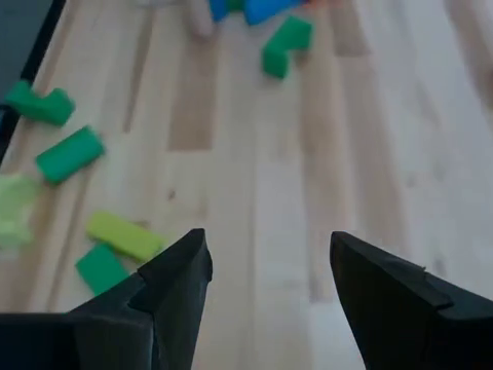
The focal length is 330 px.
Prompt: Numbering the items starting from the image's right edge, which gets number 1, the small green block seen at (x=273, y=57) or the short green block seen at (x=50, y=109)?
Response: The small green block.

Prompt: If you stood facing the lens, would the short green block seen at (x=50, y=109) be on your right compared to the small green block seen at (x=273, y=57)?
Response: Yes.

